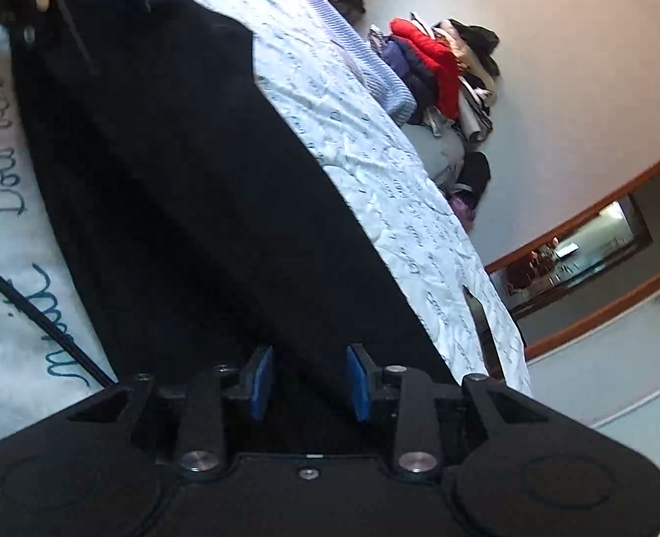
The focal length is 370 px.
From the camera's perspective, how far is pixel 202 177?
5.96 inches

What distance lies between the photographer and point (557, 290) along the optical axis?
12.071 ft

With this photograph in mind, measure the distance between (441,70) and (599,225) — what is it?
3432 millimetres

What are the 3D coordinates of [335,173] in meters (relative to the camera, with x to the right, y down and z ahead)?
(0.006, -0.090, 0.340)

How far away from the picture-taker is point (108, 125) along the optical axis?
132mm

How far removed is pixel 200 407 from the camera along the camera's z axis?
0.241 feet

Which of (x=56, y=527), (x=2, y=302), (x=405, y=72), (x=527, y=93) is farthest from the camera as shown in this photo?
(x=527, y=93)

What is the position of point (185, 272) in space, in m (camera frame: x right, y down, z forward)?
(-0.055, 0.002, 0.134)

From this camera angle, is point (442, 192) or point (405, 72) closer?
point (405, 72)

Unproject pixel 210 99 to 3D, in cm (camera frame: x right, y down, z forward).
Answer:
(-6.4, -9.2, 17.8)

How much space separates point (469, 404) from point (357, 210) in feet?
0.881

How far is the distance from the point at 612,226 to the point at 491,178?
2.648 meters

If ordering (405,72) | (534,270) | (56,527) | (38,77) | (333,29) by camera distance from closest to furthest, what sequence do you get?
1. (56,527)
2. (38,77)
3. (333,29)
4. (405,72)
5. (534,270)

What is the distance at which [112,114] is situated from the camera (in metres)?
0.136

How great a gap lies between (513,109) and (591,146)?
2.112 ft

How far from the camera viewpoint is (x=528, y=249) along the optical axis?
240.0 centimetres

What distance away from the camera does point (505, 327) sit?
2.025 ft

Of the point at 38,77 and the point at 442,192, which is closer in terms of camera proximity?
the point at 38,77

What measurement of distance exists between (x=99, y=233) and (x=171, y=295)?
3.8 centimetres

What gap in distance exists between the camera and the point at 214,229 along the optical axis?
14.6cm

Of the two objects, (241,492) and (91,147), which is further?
(91,147)

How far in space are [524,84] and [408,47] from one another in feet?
3.262

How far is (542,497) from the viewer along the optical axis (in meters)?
0.042
